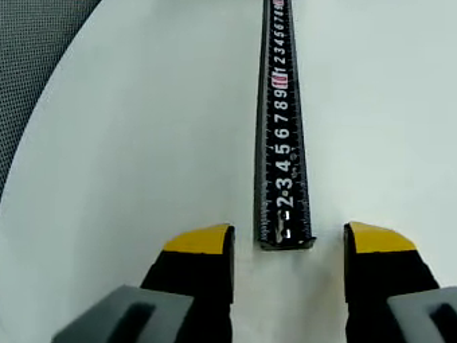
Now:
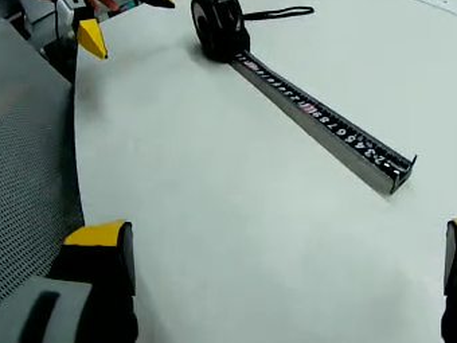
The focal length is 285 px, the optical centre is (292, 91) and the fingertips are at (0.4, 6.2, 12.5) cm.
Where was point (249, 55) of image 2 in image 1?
out of view
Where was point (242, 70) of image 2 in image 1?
[267, 3]
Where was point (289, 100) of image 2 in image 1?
[271, 60]
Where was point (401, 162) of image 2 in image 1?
[302, 225]
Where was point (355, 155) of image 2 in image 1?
[265, 172]
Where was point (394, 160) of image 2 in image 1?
[297, 217]
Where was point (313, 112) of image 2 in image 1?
[279, 88]
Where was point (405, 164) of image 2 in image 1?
[303, 231]
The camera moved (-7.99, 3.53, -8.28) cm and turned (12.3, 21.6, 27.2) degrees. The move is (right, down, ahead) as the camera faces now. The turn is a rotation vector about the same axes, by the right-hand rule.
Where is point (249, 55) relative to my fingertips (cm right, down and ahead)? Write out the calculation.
In image 1: out of view, so can't triangulate
Estimated depth ≈ 33.1 cm
Right of the camera = (x - centre x) · depth / focal length = (249 - 292) · 33.1 / 285 = -5.0 cm
Down from the camera = (y - centre y) · depth / focal length = (55 - 91) · 33.1 / 285 = -4.2 cm
From the fingertips = (right, down, depth) - fingertips = (-5.0, -4.2, 33.1) - (0.4, 6.2, 12.5) = (-5.4, -10.4, 20.6) cm
Between the fingers? no
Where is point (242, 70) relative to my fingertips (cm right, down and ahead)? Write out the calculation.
In image 1: (267, 3)
Lens distortion: small
With the camera's turn undone = (267, 3) rotated by (-12.3, -21.6, -27.2) degrees = (128, 108)
Disparity in x = 128 - 242 = -114 px
Pixels from centre = 128 - 292 = -164 px
Depth = (focal length · move right - pixels from centre · move ahead) / disparity = (285 · (-7.99) - (-164) · (-8.28)) / (-114) = (-2277.15 - 1357.92) / (-114) = -3635.07 / (-114) = 31.9 cm
Right of the camera = (x - centre x) · depth / focal length = (242 - 292) · 31.9 / 285 = -5.6 cm
Down from the camera = (y - centre y) · depth / focal length = (70 - 91) · 31.9 / 285 = -2.4 cm
From the fingertips = (right, down, depth) - fingertips = (-5.6, -2.4, 31.9) - (0.4, 6.2, 12.5) = (-6.0, -8.6, 19.4) cm
Between the fingers? no
